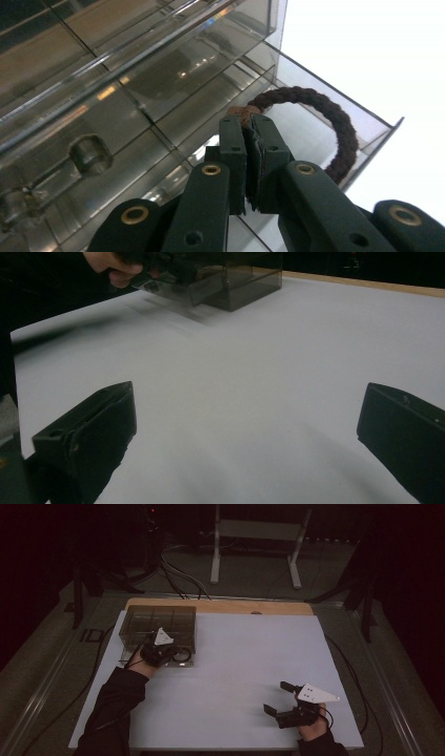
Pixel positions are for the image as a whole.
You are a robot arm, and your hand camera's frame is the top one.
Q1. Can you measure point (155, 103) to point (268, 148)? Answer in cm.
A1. approximately 4.7 centimeters

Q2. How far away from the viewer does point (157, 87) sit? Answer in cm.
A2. approximately 8.6 centimeters

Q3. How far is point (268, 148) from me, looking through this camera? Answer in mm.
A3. approximately 77 millimeters

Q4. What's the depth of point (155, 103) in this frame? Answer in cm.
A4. approximately 9.1 centimeters

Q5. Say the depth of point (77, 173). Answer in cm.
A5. approximately 7.5 centimeters

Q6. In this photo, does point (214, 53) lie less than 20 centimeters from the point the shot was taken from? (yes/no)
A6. yes

